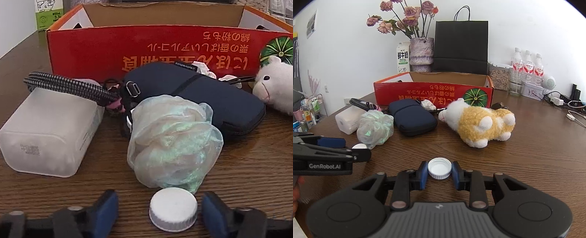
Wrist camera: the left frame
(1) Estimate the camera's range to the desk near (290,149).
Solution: 207 millimeters
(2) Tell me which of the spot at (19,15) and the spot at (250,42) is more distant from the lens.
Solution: the spot at (19,15)
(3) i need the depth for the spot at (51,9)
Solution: 589 millimeters
